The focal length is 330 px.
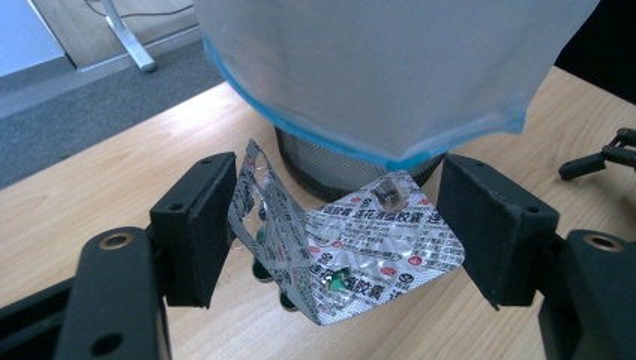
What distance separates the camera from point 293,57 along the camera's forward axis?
187 millimetres

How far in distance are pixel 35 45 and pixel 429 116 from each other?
174.7cm

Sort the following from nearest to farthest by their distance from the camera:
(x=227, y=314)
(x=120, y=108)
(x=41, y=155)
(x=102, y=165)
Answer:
(x=227, y=314) < (x=102, y=165) < (x=41, y=155) < (x=120, y=108)

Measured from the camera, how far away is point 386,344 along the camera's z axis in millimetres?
272

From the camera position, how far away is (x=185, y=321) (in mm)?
279

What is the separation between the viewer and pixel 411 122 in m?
0.203

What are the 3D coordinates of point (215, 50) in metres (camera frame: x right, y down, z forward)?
(-0.080, -0.101, 0.251)

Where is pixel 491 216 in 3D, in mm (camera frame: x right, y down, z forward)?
(45, 9, 84)

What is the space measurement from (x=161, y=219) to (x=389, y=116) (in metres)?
0.155

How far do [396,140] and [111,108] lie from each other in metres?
1.449

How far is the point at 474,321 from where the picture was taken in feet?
0.930

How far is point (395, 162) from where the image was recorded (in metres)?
0.225

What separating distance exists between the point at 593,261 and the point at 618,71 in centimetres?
138.5

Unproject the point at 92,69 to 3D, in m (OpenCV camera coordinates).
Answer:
(-1.000, -0.490, 1.429)

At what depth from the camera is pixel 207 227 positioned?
0.083m

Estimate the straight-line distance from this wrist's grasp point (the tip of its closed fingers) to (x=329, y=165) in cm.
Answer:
19.4

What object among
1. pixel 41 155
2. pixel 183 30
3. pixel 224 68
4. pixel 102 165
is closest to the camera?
pixel 224 68

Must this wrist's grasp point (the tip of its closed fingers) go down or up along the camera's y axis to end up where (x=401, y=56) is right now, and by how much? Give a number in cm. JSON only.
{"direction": "up", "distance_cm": 7.0}

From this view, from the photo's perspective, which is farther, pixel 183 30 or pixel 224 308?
pixel 183 30

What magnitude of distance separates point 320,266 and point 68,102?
1652 mm

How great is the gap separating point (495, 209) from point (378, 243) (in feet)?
0.110

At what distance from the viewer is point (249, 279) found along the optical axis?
30.0cm

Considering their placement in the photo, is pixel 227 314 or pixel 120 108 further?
pixel 120 108

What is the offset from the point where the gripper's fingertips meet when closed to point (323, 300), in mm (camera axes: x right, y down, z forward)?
(-8, 27, -20)

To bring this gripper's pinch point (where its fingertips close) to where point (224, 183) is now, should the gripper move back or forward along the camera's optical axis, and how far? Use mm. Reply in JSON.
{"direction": "back", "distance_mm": 20}

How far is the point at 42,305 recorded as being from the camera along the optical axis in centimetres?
6.3

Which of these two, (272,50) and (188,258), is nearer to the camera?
(188,258)
